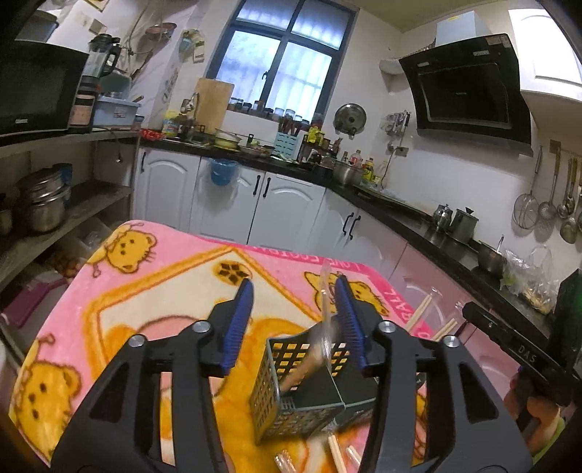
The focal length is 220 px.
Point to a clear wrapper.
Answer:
(324,328)

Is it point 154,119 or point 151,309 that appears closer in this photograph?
point 151,309

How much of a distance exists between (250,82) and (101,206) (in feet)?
5.223

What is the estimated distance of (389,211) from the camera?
90.7 centimetres

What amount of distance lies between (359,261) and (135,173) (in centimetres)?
140.0

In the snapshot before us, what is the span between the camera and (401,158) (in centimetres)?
155.8

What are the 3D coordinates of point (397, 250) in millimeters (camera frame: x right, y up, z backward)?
(394, -71, -759)

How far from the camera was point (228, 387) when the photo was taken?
22.9 centimetres

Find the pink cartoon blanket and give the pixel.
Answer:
[153, 291]

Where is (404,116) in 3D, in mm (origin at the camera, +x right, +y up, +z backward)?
(950, 959, -1526)

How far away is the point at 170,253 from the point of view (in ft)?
1.506

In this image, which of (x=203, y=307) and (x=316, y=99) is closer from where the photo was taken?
(x=203, y=307)

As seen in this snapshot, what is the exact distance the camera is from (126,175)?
3.672 ft

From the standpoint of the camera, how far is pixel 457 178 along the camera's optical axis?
1.035 m

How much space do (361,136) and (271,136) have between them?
828 mm

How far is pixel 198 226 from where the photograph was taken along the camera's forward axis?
1396mm

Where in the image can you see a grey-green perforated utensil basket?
(291, 386)

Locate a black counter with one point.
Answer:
(455, 247)

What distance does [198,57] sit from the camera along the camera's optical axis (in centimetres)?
135.6

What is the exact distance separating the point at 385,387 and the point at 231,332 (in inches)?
2.35
